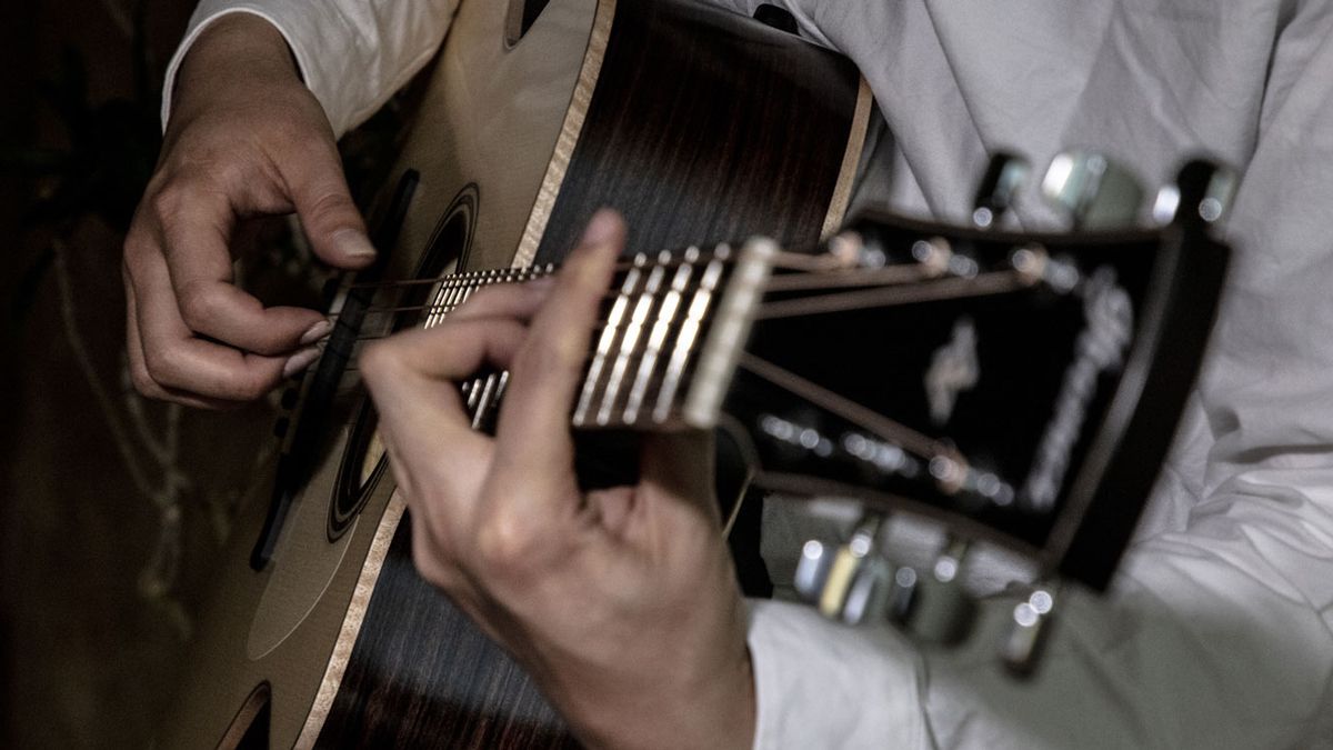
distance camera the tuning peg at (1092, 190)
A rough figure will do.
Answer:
about 323 mm
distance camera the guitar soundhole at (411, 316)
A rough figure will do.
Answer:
about 536 mm
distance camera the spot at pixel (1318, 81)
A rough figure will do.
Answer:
about 397 mm
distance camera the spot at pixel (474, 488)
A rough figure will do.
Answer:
about 361 mm
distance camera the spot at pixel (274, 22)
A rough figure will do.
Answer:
about 607 mm
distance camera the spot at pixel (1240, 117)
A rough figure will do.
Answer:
about 414 mm
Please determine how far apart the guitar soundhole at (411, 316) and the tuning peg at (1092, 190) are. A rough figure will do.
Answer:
about 264 mm
